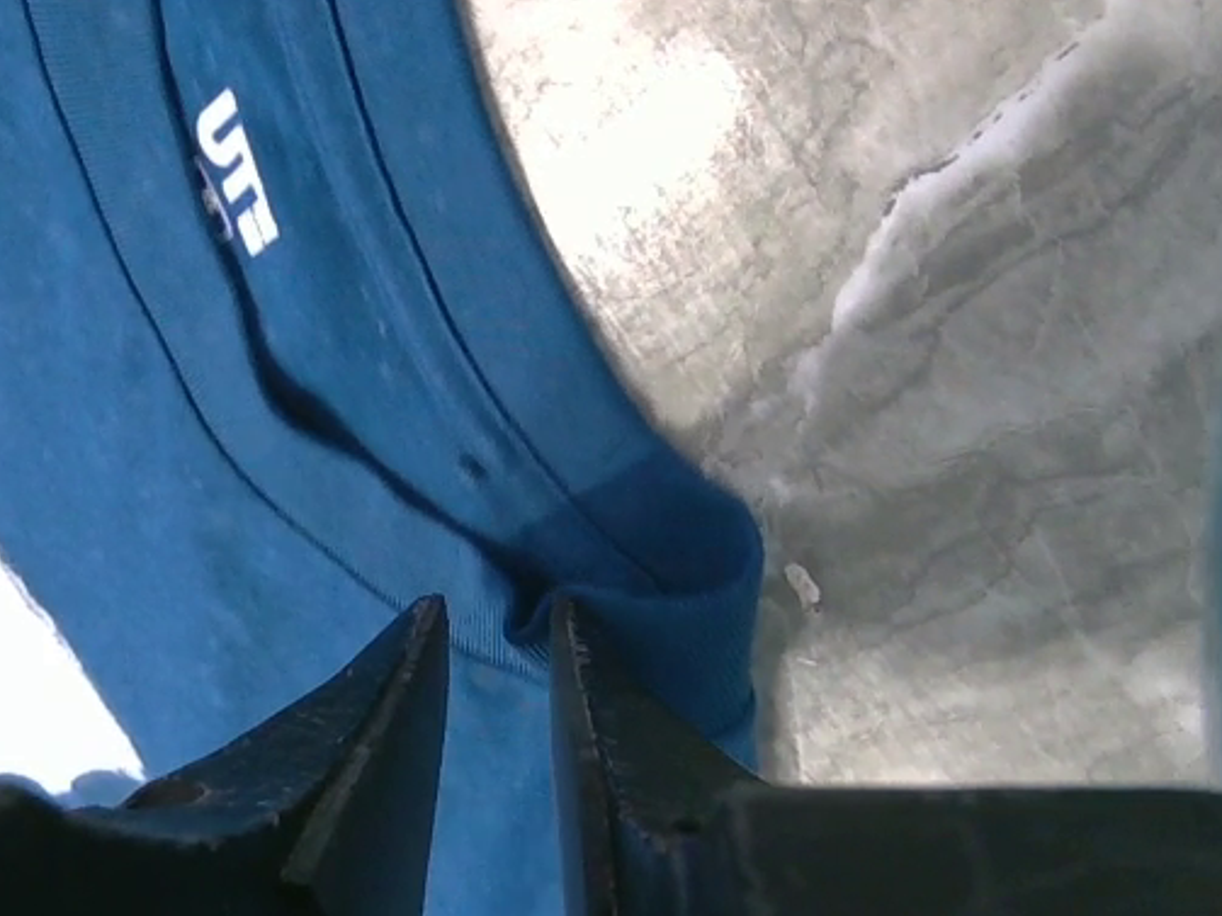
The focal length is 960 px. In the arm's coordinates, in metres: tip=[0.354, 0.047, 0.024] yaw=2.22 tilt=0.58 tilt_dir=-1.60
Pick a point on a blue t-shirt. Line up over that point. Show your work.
Blue t-shirt: pixel (166, 351)
Going straight down, the gripper lands at: (510, 605)
Gap right in the picture: about -0.070 m
Gap up in the picture: about 0.030 m
Picture right, in the arm's axes = (cos(yaw), sin(yaw)) = (cos(2.22), sin(2.22)) = (-0.605, 0.797)
Picture up, in the arm's axes = (-sin(yaw), cos(yaw)) = (-0.797, -0.605)
Move = gap right * picture right + gap up * picture up = -0.070 * (-0.605, 0.797) + 0.030 * (-0.797, -0.605) = (0.018, -0.074) m
Target = tip + move = (0.354, 0.047) + (0.018, -0.074) = (0.372, -0.027) m
Distance to move = sqrt(0.018^2 + (-0.074)^2) = 0.076 m
Already lined up (within 0.02 m)? 0.076 >= 0.02, so no
